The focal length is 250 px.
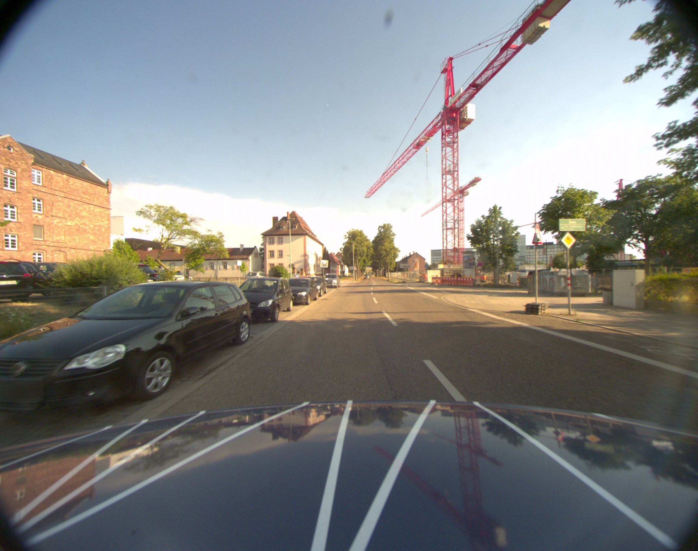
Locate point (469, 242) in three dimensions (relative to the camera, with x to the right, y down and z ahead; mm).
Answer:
(14258, -4328, 29302)

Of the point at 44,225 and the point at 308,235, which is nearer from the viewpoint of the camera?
the point at 44,225

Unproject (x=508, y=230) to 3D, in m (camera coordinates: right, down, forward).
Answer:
(17.73, -5.31, 27.45)

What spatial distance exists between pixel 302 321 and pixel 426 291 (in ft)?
44.6

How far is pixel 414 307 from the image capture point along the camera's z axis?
11723 mm

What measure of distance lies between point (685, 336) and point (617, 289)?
4.29m

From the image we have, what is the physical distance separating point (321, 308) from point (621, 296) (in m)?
12.2

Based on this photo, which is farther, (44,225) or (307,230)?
(307,230)

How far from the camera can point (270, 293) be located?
9.67 m

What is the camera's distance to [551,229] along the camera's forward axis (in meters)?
18.5

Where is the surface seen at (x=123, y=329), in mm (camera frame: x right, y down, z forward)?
(-3116, 712, 3367)

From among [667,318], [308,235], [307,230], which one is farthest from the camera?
[307,230]

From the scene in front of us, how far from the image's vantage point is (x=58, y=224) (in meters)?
36.4

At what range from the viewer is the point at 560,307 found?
10338 mm

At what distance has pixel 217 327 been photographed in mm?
4459

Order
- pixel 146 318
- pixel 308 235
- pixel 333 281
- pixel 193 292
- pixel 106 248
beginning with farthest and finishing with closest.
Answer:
pixel 308 235
pixel 106 248
pixel 333 281
pixel 146 318
pixel 193 292

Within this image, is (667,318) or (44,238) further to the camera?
(44,238)

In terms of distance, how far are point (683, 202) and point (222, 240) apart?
104 ft

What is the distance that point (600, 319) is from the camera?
8.11 meters

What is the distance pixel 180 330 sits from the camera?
11.9 ft

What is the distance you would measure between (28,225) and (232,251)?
33.9m

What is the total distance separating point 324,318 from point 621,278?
11496mm

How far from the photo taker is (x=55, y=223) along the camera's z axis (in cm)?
3606
